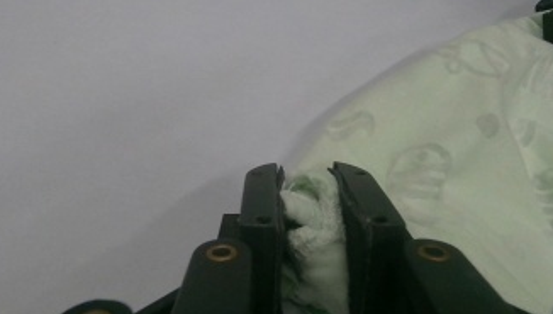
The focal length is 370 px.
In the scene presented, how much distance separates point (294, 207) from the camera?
0.087 m

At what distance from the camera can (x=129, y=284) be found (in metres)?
0.097

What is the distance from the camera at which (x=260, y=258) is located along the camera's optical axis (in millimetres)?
73

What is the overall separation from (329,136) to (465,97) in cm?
6.3

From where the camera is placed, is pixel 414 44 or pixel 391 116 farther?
pixel 414 44

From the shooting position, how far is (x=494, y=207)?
0.103m

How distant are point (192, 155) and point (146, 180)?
0.056 feet

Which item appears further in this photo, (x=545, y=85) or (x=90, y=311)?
(x=545, y=85)

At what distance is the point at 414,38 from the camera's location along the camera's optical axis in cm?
17.9

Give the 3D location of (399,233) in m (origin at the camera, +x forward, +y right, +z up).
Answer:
(0.071, 0.024, -0.015)

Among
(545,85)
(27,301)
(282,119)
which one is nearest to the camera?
(27,301)

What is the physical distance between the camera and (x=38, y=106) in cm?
12.4

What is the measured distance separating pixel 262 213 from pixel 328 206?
0.020m

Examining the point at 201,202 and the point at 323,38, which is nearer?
the point at 201,202

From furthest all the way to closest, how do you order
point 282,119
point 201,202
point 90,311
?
point 282,119 > point 201,202 > point 90,311

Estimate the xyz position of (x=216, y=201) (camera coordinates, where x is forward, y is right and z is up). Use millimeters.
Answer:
(115, -19, -14)

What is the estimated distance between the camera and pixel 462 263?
6.4 centimetres

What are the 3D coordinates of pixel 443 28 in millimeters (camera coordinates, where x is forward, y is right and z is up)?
(188, 83, 64)

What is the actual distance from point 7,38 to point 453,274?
0.168 m

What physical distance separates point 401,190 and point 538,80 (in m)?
0.106

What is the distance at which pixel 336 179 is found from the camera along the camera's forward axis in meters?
0.094

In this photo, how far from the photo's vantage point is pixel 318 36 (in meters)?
0.169
